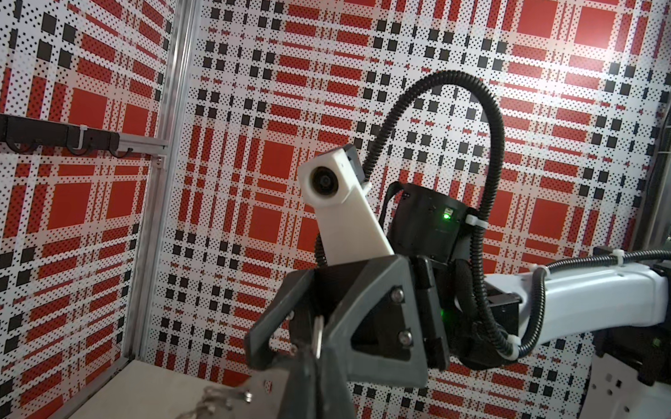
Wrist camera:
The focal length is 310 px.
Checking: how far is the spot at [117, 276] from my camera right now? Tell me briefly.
I'd estimate 25.5 inches.
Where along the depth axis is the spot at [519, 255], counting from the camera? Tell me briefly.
It's about 27.7 inches away.
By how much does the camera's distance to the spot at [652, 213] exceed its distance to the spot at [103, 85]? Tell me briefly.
I'd say 7.0 inches.
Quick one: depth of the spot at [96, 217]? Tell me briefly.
The camera is 21.8 inches from the spot at [96, 217].
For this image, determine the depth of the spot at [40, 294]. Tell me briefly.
19.0 inches or so.
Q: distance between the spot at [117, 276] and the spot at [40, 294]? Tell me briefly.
Around 6.5 inches.
